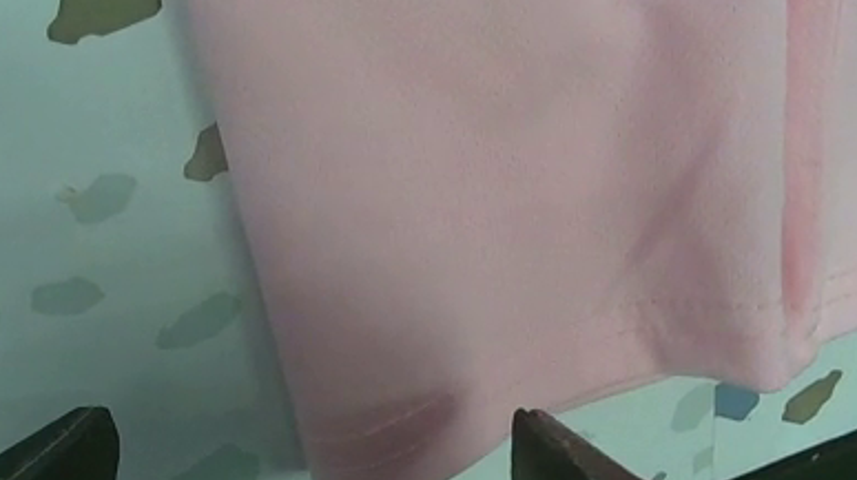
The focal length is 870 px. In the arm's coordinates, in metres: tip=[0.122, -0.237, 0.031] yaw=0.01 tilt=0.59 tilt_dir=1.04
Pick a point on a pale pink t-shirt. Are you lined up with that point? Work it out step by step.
Pale pink t-shirt: at (625, 67)
Spot straight below the gripper: (287, 390)
Offset right in the picture: about 0.071 m
Offset up in the picture: about 0.057 m
Picture right, in the arm's axes = (cos(yaw), sin(yaw)) = (cos(0.01), sin(0.01)) = (1.000, 0.010)
Picture up, in the arm's axes = (-sin(yaw), cos(yaw)) = (-0.010, 1.000)
Move = offset right * picture right + offset up * picture up = 0.071 * (1.000, 0.010) + 0.057 * (-0.010, 1.000) = (0.070, 0.058) m
Goal = tip + move = (0.122, -0.237) + (0.070, 0.058) = (0.192, -0.179) m
Distance to move = sqrt(0.070^2 + 0.058^2) = 0.091 m
Lined up (within 0.02 m)? 0.091 >= 0.02, so no
